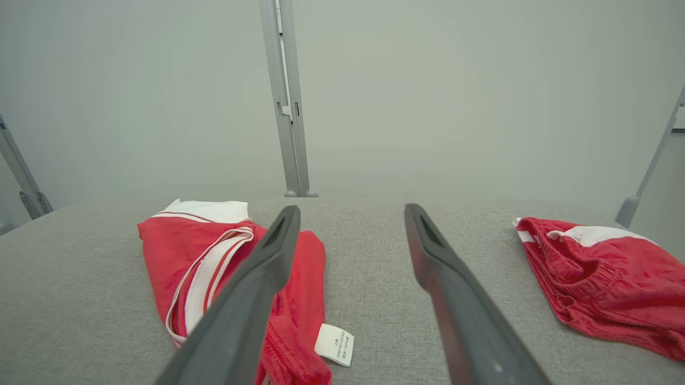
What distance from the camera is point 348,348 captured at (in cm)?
21.5

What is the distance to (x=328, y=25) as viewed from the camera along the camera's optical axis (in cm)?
62.6

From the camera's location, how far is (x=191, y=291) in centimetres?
23.5

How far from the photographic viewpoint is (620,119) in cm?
63.9

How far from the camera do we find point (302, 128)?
735 millimetres

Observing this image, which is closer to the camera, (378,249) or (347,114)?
(378,249)

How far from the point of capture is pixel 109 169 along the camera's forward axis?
2.814 ft

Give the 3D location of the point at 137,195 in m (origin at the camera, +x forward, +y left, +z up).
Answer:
(0.889, 0.700, -0.018)

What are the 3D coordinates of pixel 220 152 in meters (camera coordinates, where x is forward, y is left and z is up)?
(0.789, 0.363, 0.114)

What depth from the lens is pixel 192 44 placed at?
0.671m

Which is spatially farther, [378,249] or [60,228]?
[60,228]

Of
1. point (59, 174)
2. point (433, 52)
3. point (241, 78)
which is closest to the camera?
point (433, 52)

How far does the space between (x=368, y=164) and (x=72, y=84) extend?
0.911 m

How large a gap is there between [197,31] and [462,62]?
66.2 cm

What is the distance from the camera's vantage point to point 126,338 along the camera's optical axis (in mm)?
231

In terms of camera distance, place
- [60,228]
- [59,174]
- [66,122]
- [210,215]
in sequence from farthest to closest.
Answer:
[59,174] > [66,122] > [60,228] > [210,215]

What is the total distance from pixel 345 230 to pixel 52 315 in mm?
334

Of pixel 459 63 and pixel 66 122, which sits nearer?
pixel 459 63

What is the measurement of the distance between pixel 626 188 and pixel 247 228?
1001 mm

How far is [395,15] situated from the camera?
60.5 centimetres

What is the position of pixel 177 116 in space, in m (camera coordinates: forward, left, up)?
(0.757, 0.476, 0.215)

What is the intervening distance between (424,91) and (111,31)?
0.841 m

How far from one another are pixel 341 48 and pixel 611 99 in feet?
2.226
